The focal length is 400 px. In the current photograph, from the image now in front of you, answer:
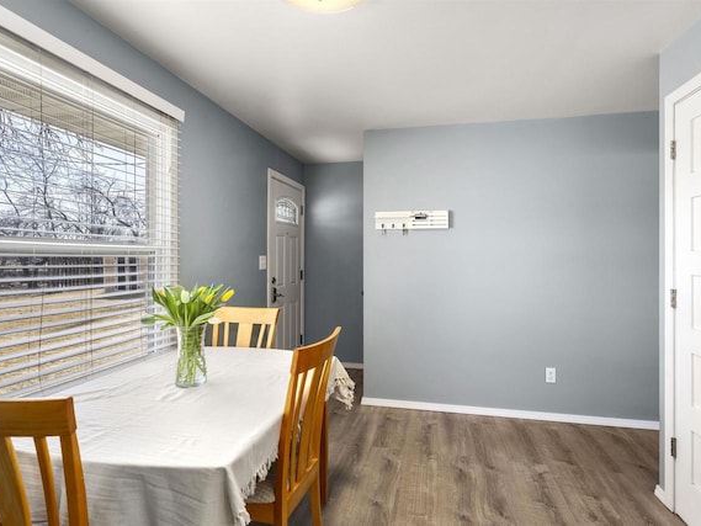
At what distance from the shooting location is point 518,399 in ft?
10.7

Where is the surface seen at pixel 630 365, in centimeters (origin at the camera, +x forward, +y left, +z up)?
(305, -218, -80)

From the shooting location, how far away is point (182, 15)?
189 cm

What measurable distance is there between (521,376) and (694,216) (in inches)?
71.0

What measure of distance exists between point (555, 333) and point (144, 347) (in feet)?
9.71

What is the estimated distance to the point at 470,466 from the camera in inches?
96.6

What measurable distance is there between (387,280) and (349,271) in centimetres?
125

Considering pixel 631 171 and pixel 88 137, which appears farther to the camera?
pixel 631 171

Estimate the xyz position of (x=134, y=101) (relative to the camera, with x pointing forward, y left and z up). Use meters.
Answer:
(2.16, 1.16, 0.87)

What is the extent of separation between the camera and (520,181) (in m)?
3.25

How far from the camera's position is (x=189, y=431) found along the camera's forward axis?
1.22 meters

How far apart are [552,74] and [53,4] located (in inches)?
104

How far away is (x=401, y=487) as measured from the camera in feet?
7.30

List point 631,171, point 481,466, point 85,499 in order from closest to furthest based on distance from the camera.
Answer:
point 85,499 < point 481,466 < point 631,171

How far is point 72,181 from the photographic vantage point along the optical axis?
181 centimetres

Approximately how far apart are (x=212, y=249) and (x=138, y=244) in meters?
0.70

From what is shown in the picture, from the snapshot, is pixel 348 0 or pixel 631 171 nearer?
pixel 348 0

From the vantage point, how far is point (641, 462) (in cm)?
250

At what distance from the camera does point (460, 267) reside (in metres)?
3.36

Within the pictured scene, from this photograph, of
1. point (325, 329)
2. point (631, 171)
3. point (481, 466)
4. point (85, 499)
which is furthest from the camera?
point (325, 329)

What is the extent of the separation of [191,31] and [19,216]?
46.6 inches

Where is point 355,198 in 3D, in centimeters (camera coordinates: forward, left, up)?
(469, -6, 76)

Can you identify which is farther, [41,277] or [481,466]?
[481,466]
